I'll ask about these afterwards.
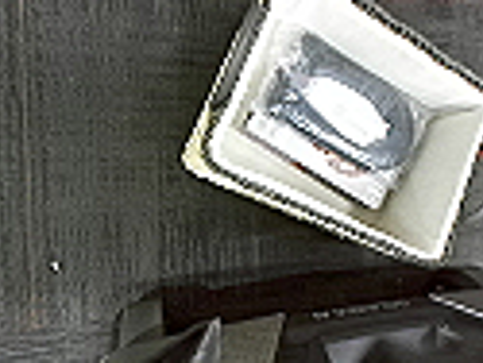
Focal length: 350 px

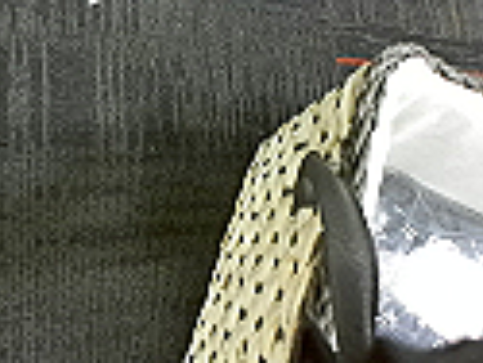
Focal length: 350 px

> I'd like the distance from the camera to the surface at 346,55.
0.385m
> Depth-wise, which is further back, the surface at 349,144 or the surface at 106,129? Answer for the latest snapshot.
the surface at 106,129
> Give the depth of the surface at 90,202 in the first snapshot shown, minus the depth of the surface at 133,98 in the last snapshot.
0.225m
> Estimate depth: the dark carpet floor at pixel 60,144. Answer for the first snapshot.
0.517m
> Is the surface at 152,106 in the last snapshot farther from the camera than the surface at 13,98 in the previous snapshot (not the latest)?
nope
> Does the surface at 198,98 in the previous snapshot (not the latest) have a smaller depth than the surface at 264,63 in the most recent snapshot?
nope
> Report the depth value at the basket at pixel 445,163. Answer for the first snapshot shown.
0.526m
